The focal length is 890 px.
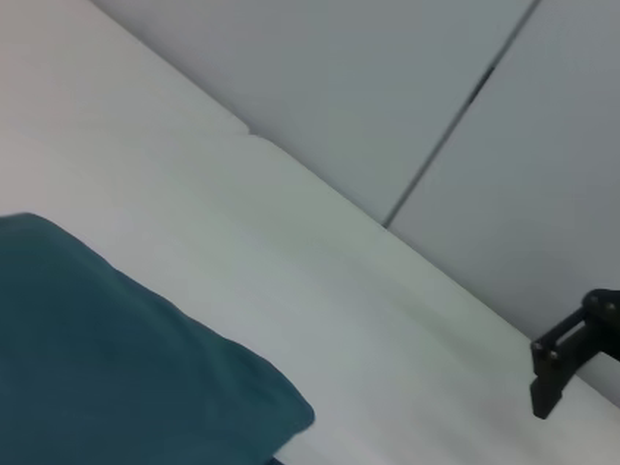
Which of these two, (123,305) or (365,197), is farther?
(365,197)

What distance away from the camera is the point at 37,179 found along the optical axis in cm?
59.0

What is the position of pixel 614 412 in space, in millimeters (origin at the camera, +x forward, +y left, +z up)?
(818, -277, -164)

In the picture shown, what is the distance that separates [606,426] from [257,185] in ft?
1.224

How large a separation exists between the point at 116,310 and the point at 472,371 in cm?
33.0

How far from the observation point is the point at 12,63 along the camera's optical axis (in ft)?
2.468

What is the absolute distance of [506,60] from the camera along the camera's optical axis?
863 millimetres

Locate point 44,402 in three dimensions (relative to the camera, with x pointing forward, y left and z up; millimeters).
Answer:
(401, 117, -75)

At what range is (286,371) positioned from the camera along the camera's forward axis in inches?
21.51

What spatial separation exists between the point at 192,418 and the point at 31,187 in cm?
21.2

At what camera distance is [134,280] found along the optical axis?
1.762 ft

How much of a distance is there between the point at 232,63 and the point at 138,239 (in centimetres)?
45.5

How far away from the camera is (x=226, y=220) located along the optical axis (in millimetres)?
710

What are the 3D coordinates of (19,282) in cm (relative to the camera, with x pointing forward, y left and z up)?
(47.3, 15.2, -2.6)

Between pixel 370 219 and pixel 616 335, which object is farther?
pixel 370 219

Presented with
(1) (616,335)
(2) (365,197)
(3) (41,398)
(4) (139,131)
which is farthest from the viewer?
(2) (365,197)

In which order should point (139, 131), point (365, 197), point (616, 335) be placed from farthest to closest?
point (365, 197)
point (139, 131)
point (616, 335)

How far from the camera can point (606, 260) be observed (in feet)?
2.758

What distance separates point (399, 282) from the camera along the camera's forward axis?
80.6 cm

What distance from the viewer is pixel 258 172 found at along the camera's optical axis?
0.865m

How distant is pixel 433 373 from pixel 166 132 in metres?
0.330

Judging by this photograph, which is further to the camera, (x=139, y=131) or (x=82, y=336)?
(x=139, y=131)

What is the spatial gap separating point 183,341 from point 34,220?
0.118 meters
